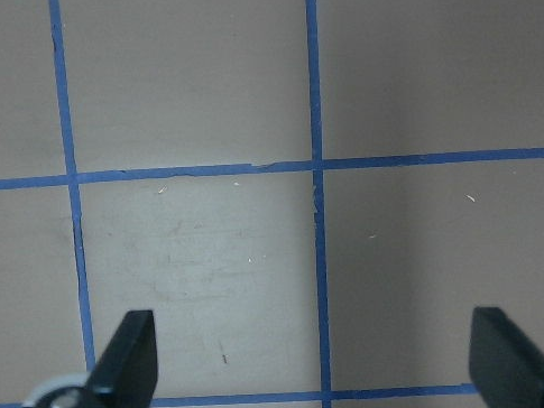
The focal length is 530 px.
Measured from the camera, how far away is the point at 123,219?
51.8 centimetres

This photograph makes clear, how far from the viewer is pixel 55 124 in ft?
1.659

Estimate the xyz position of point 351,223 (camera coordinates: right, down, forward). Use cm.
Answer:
(7.8, 1.9, 51.3)

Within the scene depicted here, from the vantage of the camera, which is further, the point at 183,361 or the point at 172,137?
the point at 183,361

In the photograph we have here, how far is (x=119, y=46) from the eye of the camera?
0.493 metres

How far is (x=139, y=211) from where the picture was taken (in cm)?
51.7

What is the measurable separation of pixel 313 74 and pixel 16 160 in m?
0.300

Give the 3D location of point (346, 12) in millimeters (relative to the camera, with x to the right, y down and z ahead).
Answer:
(69, -178, 484)

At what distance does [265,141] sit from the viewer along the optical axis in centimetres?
50.3

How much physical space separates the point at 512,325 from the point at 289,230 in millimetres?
388

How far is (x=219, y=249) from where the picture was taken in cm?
52.1

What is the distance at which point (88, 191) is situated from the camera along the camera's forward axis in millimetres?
515

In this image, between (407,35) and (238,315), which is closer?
(407,35)

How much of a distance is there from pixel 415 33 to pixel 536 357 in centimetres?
42.5

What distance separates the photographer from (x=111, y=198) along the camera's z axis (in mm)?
516

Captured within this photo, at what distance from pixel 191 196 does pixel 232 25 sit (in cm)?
16.8

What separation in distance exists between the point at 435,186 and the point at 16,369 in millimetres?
463

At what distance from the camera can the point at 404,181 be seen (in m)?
0.505

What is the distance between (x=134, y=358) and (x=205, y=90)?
0.403 meters

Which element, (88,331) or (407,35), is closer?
(407,35)

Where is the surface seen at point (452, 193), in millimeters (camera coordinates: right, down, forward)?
(174, -10, 505)
